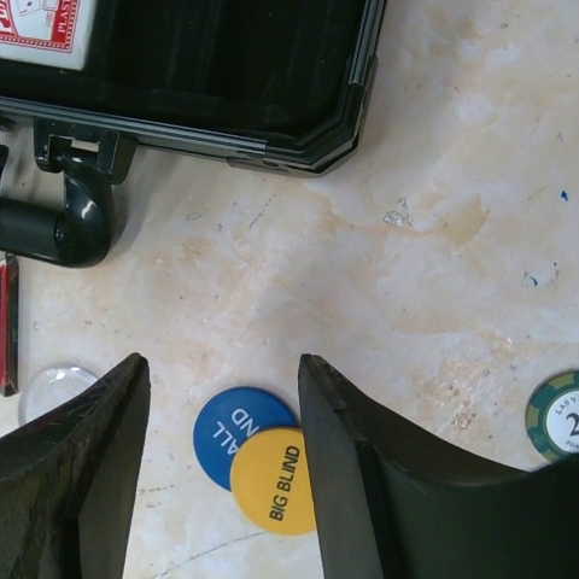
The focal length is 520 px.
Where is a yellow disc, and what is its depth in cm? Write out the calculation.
Position in the image: (270, 481)
Endpoints: (263, 431), (277, 533)
Size in pixels = sqrt((277 - 263)**2 + (533 - 431)**2) = 103 px
Physical size ~ 4.5 cm
Depth = focal length * physical size / size in pixels = 520 * 4.5 / 103 = 22.7 cm
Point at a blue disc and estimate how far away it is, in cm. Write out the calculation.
Position in the image: (245, 410)
Endpoints: (199, 463), (273, 395)
Size in pixels = sqrt((273 - 199)**2 + (463 - 395)**2) = 100 px
Physical size ~ 4.6 cm
Depth = focal length * physical size / size in pixels = 520 * 4.6 / 100 = 23.9 cm
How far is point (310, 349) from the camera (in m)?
0.226
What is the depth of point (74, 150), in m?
0.200
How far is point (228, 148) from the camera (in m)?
0.179
